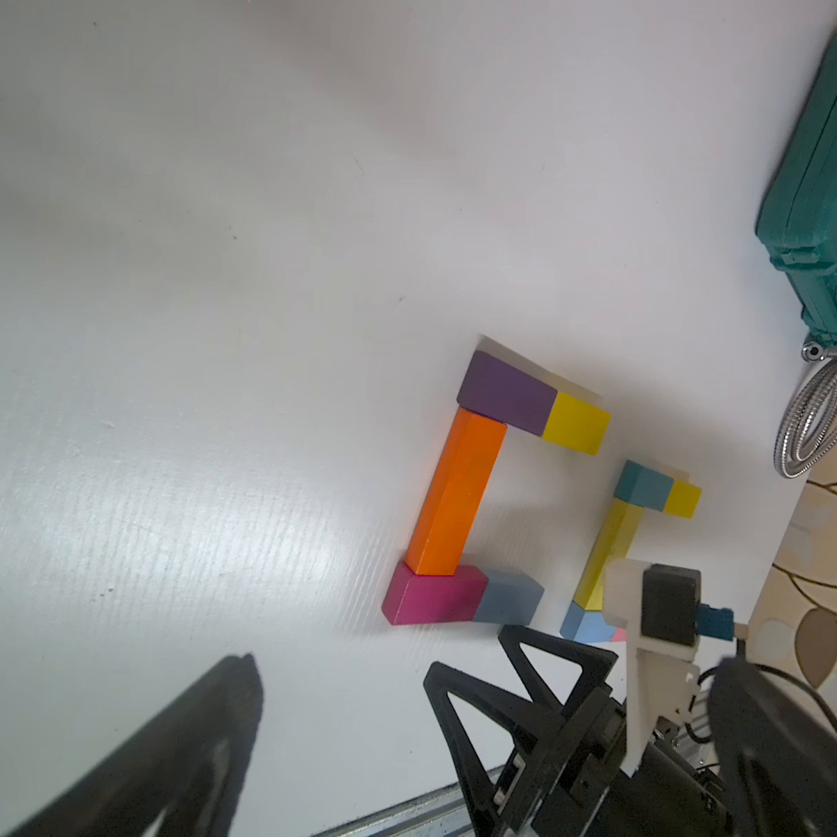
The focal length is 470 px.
How far must the jaws travel forward to reach the level of the purple block at column 506, row 392? Answer in a sentence. Only counting the approach direction, the purple block at column 506, row 392 is forward of the fingertip plane by 174 millimeters.
pointing line of jaws within 10 millimeters of the purple block at column 506, row 392
True or false? False.
